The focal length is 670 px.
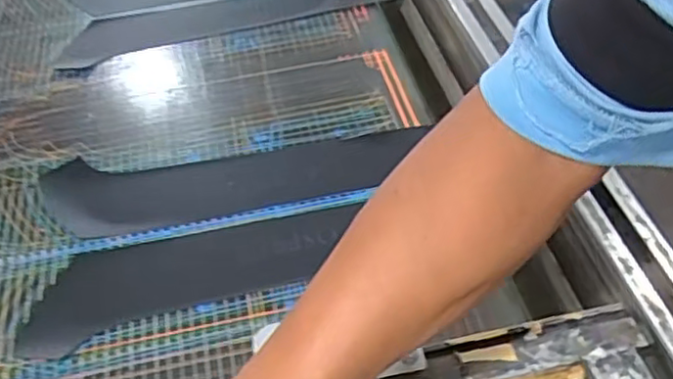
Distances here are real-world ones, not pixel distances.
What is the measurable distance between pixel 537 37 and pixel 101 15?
71.2 cm

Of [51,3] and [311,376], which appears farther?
[51,3]

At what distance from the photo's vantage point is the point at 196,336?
1.776 feet

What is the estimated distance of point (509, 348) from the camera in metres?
0.494

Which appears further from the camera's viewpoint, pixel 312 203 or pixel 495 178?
pixel 312 203

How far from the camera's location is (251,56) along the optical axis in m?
0.797

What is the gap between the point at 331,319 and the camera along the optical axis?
0.315 metres

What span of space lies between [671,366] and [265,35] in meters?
0.563

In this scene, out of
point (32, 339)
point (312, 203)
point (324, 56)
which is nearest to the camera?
point (32, 339)

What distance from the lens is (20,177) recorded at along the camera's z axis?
673mm

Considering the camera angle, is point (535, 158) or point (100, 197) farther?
point (100, 197)

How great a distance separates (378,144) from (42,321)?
0.357m

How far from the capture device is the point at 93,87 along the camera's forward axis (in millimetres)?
772

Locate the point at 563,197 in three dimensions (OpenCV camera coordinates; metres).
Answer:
(0.107, 0.004, 0.318)

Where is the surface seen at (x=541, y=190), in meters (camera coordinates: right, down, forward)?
(0.095, 0.000, 0.314)

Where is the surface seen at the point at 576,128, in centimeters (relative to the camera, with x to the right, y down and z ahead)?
(10.5, -2.7, 29.6)

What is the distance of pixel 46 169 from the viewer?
0.672 m

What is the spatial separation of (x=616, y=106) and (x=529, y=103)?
3.5 centimetres

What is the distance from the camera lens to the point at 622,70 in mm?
291

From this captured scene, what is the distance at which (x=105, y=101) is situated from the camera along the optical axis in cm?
74.5

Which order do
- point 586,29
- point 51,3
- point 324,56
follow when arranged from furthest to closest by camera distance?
point 51,3 > point 324,56 > point 586,29

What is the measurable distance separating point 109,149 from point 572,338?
1.573ft

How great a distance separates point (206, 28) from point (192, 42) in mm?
28
